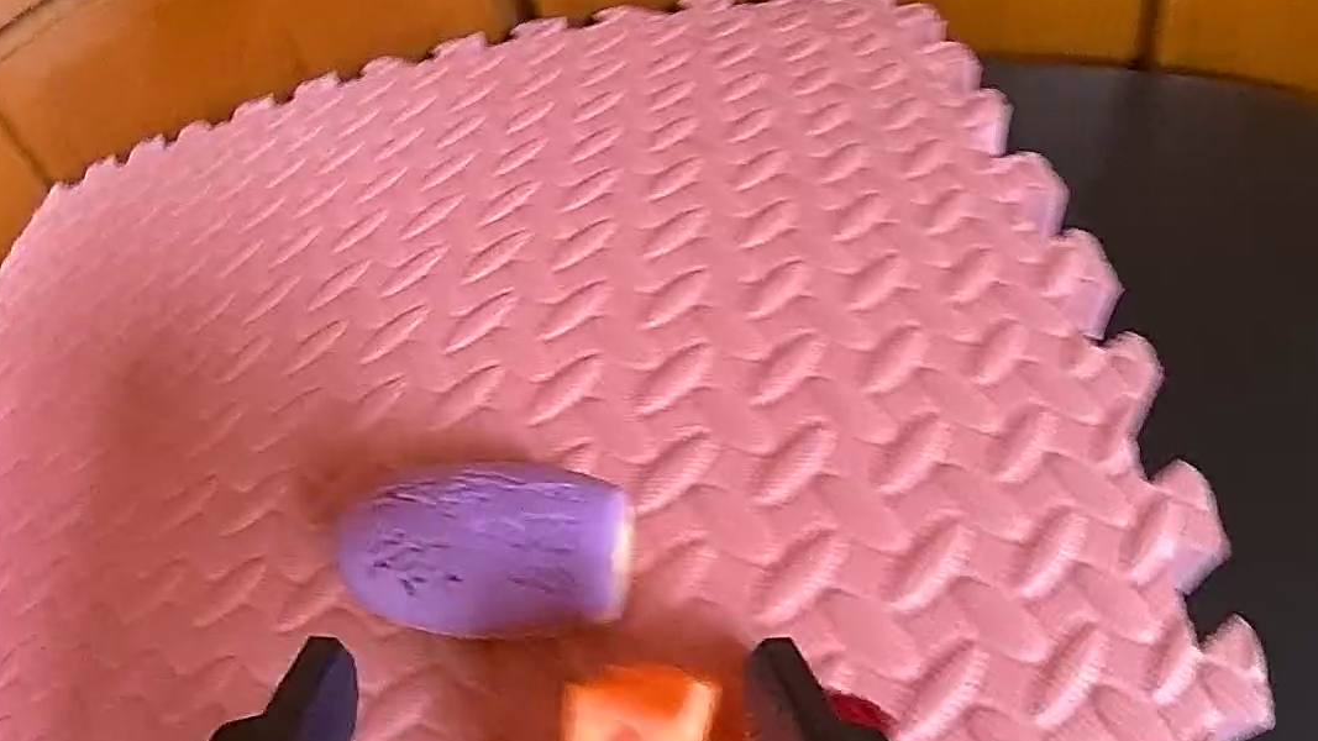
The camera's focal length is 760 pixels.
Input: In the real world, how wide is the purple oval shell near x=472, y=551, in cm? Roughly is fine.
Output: Maybe 4 cm.
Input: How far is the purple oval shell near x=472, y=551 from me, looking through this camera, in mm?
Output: Depth: 164 mm.
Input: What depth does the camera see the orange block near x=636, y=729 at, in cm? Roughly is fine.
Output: Estimated at 12 cm.
